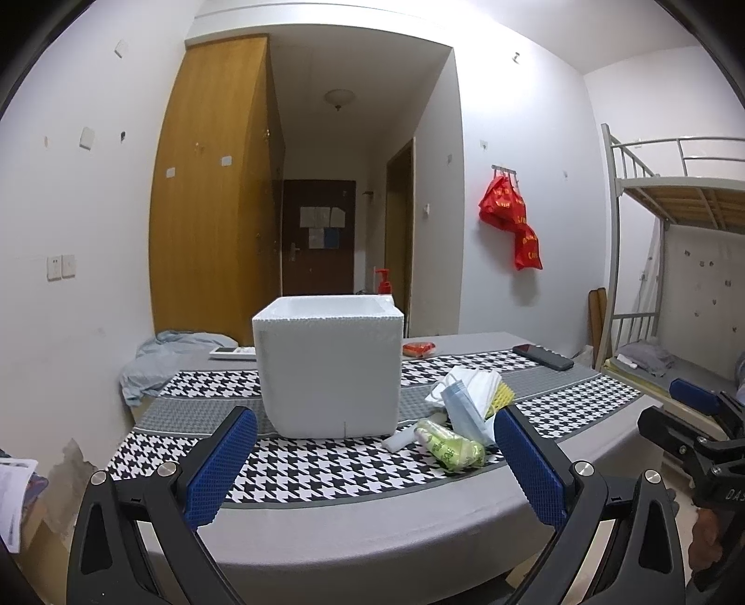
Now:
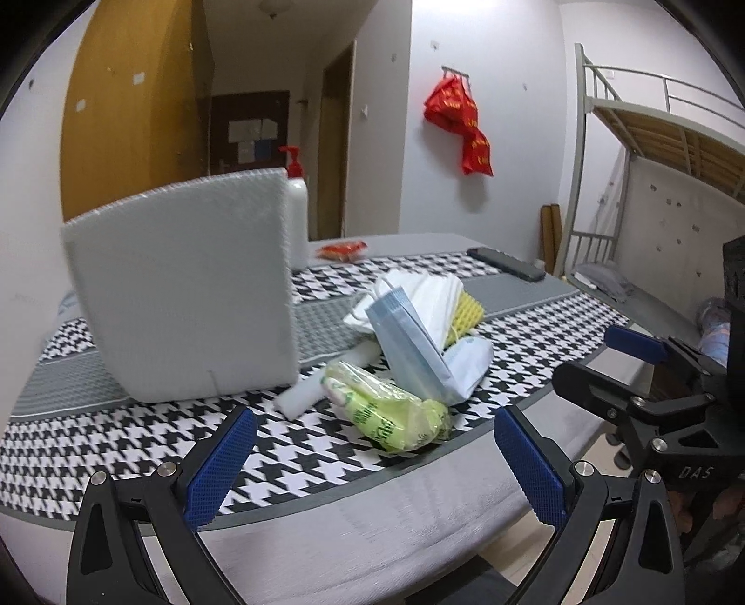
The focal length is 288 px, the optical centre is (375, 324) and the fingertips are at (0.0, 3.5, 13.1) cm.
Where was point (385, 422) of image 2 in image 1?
[449, 451]
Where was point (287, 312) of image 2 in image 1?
[397, 392]
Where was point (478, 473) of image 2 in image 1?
[501, 483]
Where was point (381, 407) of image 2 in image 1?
[447, 443]
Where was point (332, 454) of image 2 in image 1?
[417, 470]
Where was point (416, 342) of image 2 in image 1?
[468, 410]
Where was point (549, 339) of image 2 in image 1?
[563, 412]
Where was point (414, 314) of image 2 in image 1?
[468, 396]
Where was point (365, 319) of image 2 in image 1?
[439, 398]
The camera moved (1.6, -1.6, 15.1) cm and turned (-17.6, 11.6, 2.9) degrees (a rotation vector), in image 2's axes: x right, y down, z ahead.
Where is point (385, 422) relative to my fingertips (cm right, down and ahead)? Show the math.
In image 1: (449, 451)
Lens distortion: too large to triangulate
Depth by eye ~ 14.8 cm
Right of the camera ~ 0.6 cm
Down from the camera ~ 5.3 cm
Offset = (right, down, depth) - fingertips = (0.6, 5.3, 14.8) - (0.0, 3.5, 13.1) = (0.6, 1.8, 1.7) cm
Is that point where the fingertips would close? no
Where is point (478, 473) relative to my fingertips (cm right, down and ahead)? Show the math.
In image 1: (501, 483)
Lens distortion: too large to triangulate
Depth by eye ~ 15.0 cm
Right of the camera ~ 6.3 cm
Down from the camera ~ 9.1 cm
Offset = (right, down, depth) - fingertips = (6.3, 9.1, 15.0) - (0.0, 3.5, 13.1) = (6.3, 5.6, 1.9) cm
Is that point where the fingertips would close? no
